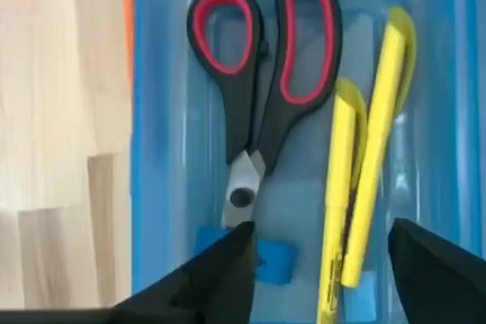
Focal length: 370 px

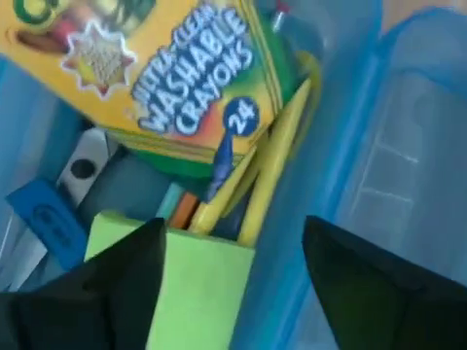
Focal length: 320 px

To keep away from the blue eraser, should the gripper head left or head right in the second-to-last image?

left

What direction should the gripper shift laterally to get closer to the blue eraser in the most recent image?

left

